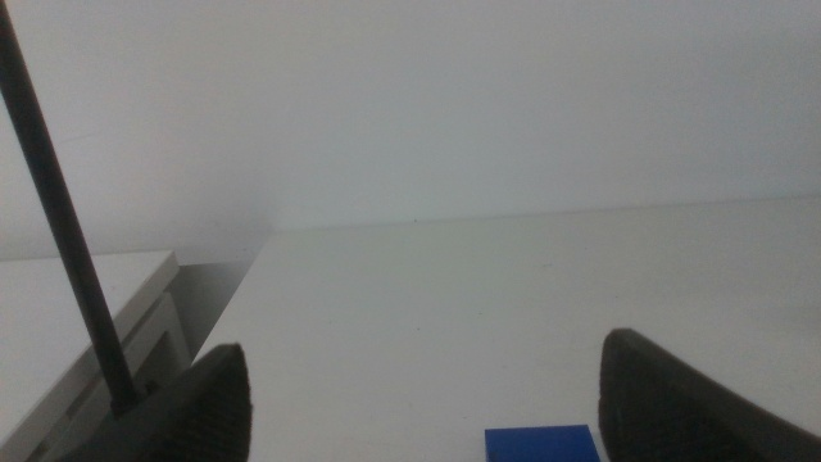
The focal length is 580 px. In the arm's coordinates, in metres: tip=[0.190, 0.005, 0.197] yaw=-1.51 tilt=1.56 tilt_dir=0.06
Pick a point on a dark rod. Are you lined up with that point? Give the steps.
Dark rod: at (16, 82)
Where the gripper would land, going straight down: below the image
Offset right in the image ≈ -0.243 m
Offset up in the image ≈ 0.271 m
Image right, in the arm's axes = (cos(yaw), sin(yaw)) = (cos(-1.51), sin(-1.51)) = (0.061, -0.998)
Image up, in the arm's axes = (-sin(yaw), cos(yaw)) = (0.998, 0.061)
Move = offset right * image right + offset up * image up = -0.243 * (0.061, -0.998) + 0.271 * (0.998, 0.061) = (0.256, 0.259) m
Target = tip + move = (0.190, 0.005) + (0.256, 0.259) = (0.446, 0.264) m
Distance to move = sqrt(0.256^2 + 0.259^2) = 0.364 m
Lined up (within 0.02 m)? 0.364 >= 0.02, so no
